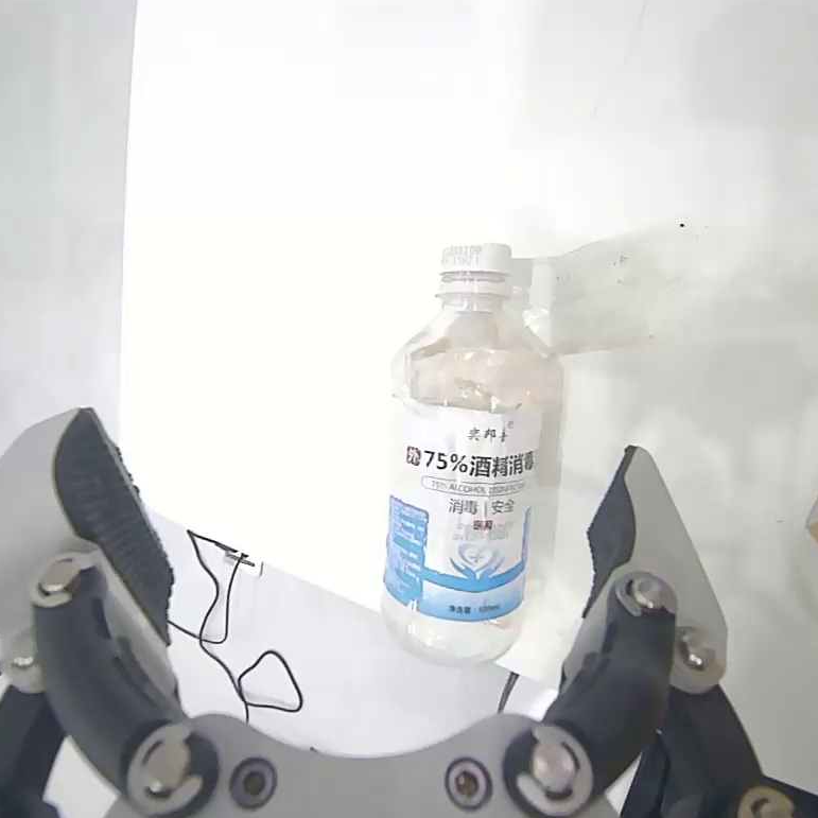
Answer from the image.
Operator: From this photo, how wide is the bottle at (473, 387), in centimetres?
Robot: 6.2 centimetres
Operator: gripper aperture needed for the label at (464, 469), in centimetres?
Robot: 5.9 centimetres
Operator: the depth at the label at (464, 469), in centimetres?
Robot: 20.1 centimetres
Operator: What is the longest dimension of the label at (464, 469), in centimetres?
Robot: 8.9 centimetres
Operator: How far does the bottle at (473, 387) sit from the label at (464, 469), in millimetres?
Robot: 32 millimetres
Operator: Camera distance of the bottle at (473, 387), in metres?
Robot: 0.196 metres
